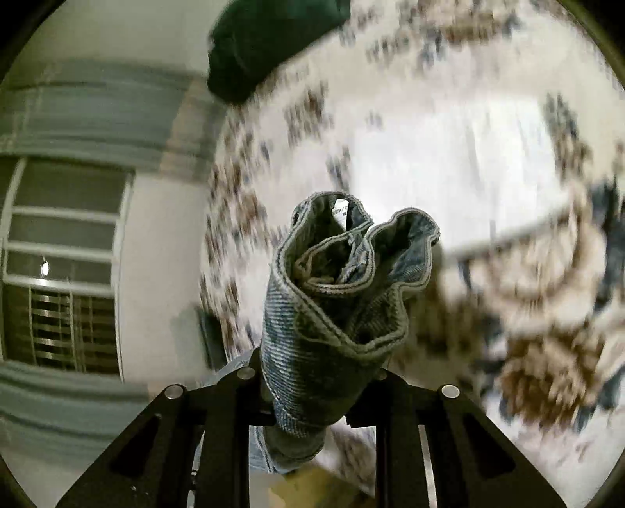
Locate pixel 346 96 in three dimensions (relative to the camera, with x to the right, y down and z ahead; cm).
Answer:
(8.2, -38.3, 44.7)

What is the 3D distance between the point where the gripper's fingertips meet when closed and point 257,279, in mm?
579

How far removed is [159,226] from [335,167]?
1323 millimetres

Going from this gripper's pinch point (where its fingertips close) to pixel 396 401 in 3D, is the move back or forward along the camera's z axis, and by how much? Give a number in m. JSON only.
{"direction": "back", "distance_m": 0.066}

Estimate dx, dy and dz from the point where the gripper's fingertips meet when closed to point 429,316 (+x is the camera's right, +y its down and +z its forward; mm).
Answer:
(158, 33, 161)

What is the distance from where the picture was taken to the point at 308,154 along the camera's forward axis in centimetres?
53.7

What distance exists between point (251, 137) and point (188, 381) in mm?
1392

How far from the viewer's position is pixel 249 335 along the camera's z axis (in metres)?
0.71

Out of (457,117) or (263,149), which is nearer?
(457,117)

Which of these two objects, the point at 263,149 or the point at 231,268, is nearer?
the point at 263,149

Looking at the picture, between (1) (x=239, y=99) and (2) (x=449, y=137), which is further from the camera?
(1) (x=239, y=99)

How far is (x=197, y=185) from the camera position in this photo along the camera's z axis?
4.874ft

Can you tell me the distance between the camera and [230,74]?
0.78 metres

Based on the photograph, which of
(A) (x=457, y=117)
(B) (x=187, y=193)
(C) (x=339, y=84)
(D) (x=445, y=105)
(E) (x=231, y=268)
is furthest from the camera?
(B) (x=187, y=193)

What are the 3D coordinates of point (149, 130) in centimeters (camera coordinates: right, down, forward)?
(-108.4, -90.8, 116.3)

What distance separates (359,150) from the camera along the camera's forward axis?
0.41 meters

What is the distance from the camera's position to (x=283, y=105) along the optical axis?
66.7cm

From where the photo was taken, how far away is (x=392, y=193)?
0.33 m

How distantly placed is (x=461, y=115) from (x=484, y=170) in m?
0.09

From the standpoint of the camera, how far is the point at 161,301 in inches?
48.57

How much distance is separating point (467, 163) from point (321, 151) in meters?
0.34

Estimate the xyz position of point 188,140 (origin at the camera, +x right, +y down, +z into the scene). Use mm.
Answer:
(-851, -868, 1353)

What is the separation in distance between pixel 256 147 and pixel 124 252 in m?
1.07

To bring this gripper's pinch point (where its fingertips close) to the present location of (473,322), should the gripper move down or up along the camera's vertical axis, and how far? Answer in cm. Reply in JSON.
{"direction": "down", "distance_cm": 3.4}

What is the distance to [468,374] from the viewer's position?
0.23 m

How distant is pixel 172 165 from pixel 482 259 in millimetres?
1666

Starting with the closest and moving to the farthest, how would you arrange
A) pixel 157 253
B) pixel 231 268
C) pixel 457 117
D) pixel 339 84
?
pixel 457 117 → pixel 339 84 → pixel 231 268 → pixel 157 253
